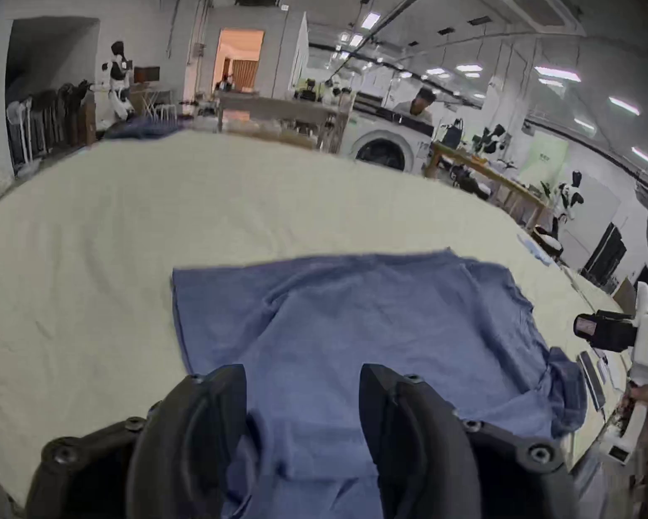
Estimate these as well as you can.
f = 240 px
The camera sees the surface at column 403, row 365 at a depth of 222 mm.
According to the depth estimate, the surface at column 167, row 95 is 3566 mm from the camera.
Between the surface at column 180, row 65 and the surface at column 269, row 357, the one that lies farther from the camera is the surface at column 180, row 65.
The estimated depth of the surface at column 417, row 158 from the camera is 1451 mm.
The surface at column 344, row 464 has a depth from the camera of 135 mm.
